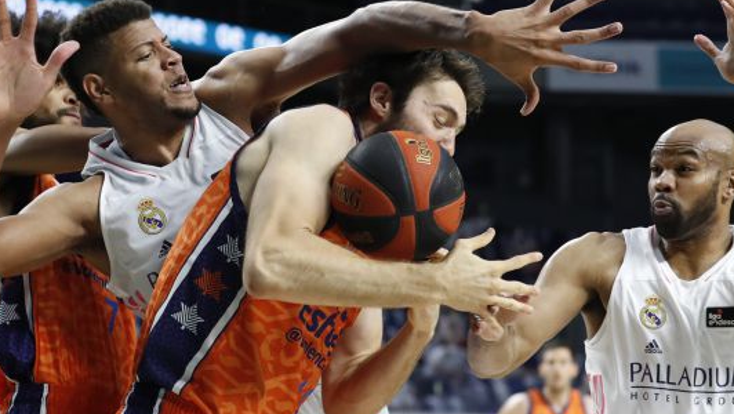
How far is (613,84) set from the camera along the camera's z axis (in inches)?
852

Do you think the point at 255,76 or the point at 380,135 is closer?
the point at 380,135

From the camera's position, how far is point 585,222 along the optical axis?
23213 millimetres

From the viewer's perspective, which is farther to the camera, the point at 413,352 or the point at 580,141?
the point at 580,141

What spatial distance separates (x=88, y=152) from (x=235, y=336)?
1.09 meters

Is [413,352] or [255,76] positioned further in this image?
[255,76]

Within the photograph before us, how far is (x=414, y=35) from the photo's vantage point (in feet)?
10.5

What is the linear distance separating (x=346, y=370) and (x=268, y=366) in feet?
1.46

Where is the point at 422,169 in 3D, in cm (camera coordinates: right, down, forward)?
(12, -8, 280)

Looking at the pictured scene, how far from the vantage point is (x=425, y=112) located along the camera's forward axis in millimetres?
3101

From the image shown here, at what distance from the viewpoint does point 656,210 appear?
4284mm

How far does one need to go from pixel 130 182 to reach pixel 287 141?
2.90 ft

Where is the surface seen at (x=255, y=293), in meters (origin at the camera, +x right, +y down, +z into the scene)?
(-0.24, 0.18, 2.66)

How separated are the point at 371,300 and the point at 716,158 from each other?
205cm

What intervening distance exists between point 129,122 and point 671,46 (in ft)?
61.5

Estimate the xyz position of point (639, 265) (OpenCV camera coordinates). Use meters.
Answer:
(0.96, 0.21, 4.41)

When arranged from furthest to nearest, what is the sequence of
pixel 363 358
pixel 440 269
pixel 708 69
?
1. pixel 708 69
2. pixel 363 358
3. pixel 440 269

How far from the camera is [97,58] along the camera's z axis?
366 centimetres

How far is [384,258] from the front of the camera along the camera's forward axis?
2.84 meters

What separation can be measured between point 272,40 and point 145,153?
1652 cm

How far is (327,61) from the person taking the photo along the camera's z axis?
3.45 meters

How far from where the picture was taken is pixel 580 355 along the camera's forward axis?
1422 cm

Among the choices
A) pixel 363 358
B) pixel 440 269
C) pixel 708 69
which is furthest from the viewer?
pixel 708 69
